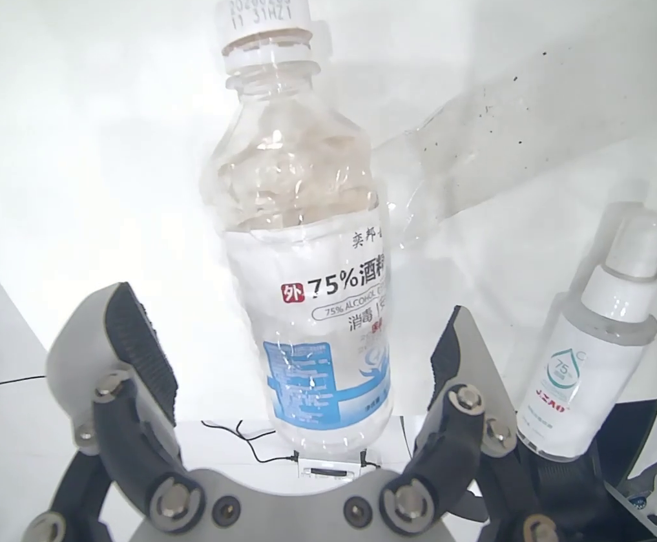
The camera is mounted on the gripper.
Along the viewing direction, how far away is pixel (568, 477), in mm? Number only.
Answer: 637
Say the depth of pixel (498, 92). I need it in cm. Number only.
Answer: 13.1
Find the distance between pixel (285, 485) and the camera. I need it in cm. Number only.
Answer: 119.9
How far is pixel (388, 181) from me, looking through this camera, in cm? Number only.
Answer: 14.7
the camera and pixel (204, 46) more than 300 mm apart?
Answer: no
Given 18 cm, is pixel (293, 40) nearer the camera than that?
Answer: yes
